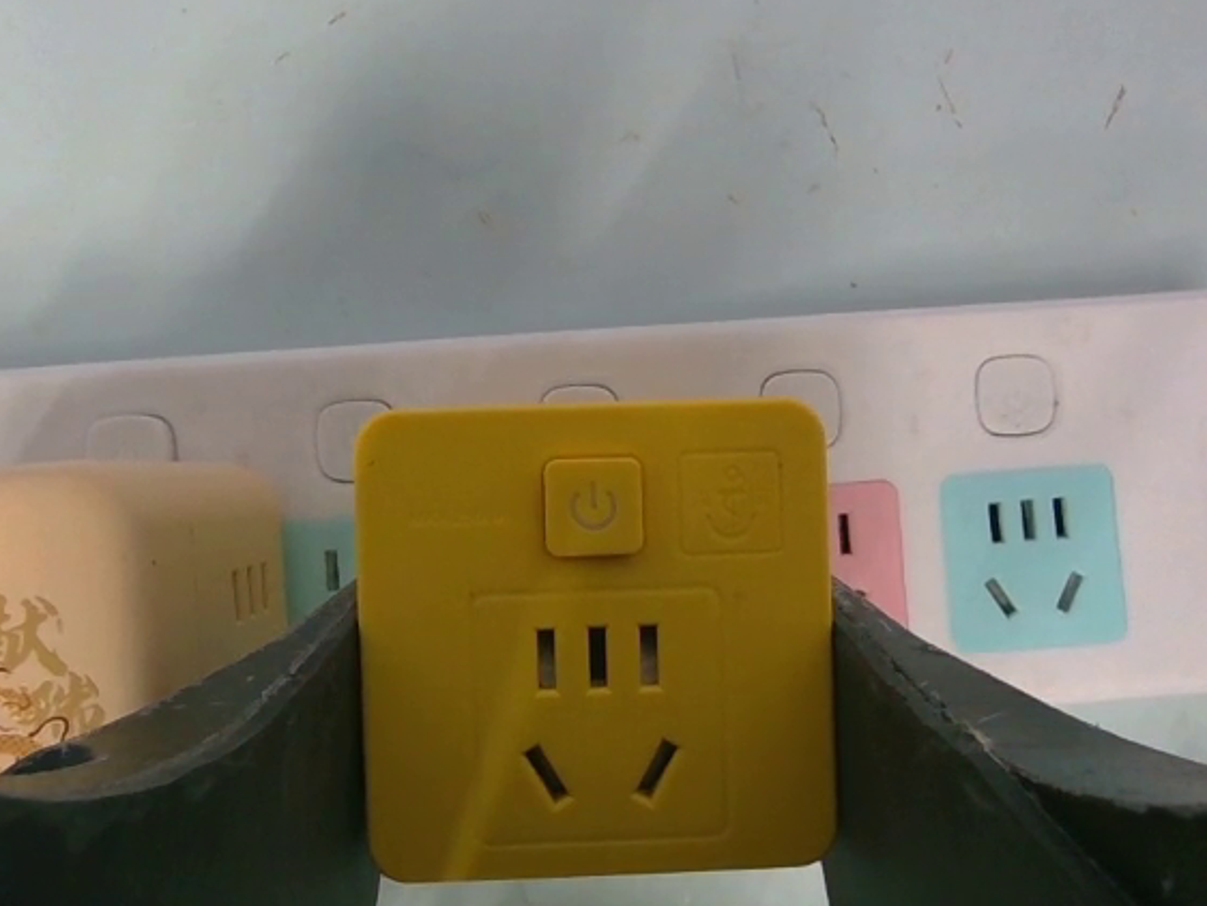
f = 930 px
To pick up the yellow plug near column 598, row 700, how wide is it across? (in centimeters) The yellow plug near column 598, row 700: about 5.6 centimeters.
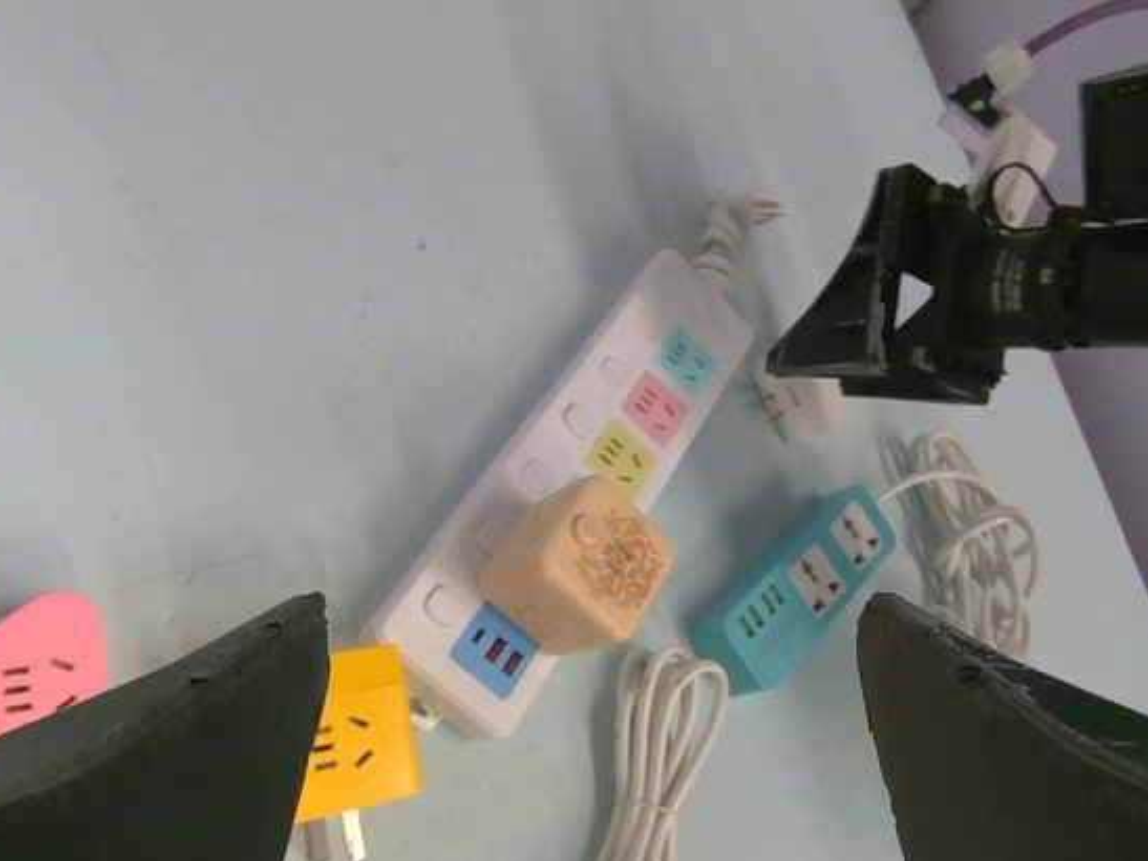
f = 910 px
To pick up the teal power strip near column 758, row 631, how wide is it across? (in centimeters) The teal power strip near column 758, row 631: about 5.4 centimeters.
